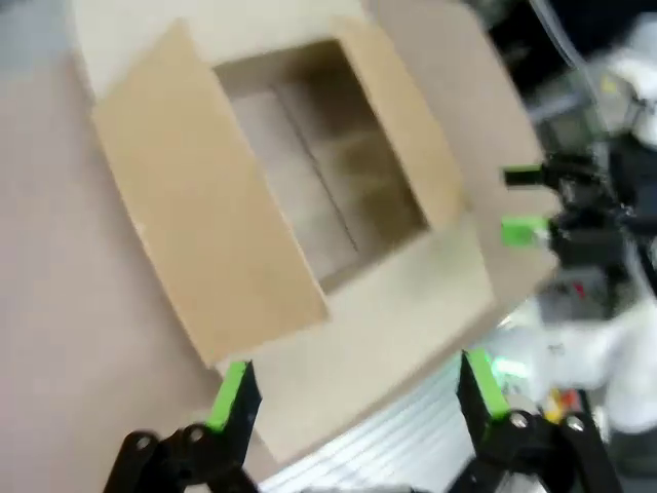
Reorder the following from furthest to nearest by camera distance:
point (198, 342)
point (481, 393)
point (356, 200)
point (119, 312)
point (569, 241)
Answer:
1. point (356, 200)
2. point (119, 312)
3. point (198, 342)
4. point (569, 241)
5. point (481, 393)

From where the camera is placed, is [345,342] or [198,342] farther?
[345,342]

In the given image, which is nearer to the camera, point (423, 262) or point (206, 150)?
point (206, 150)

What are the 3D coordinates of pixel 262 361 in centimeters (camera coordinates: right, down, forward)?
(-5.8, 9.6, 31.7)

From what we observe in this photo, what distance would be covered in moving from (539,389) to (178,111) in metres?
0.813

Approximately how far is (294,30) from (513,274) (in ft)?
1.734

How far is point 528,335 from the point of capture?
703mm

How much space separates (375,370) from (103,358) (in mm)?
292

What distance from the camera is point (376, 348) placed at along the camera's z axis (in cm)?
37.4

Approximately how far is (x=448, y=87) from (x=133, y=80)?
0.532 metres

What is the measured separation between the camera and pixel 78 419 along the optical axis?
313 millimetres

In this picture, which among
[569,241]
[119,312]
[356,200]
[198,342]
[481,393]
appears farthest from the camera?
[356,200]

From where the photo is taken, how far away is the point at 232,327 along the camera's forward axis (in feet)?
0.879

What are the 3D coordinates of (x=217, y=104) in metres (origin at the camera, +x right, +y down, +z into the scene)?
(-0.074, -0.098, 0.228)

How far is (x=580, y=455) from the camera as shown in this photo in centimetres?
7.0

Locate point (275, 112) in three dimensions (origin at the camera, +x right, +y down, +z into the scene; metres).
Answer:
(-0.067, -0.178, 0.450)

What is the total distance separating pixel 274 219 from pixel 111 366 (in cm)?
26.4

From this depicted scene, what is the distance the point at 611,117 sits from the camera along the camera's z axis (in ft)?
3.953

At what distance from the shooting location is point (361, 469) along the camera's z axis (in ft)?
1.966

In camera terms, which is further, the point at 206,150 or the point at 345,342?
the point at 345,342

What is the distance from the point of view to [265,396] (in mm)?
320

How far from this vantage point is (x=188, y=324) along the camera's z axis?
0.924ft

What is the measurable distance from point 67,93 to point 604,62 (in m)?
1.834
